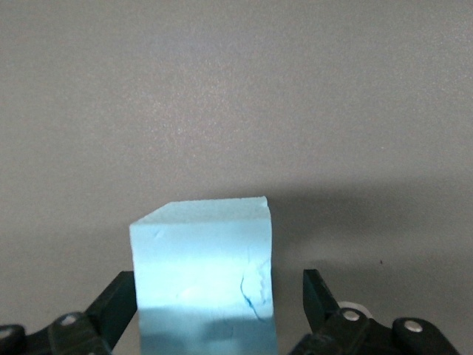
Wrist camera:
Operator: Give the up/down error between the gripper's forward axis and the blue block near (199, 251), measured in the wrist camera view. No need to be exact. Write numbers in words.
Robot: Up four centimetres.
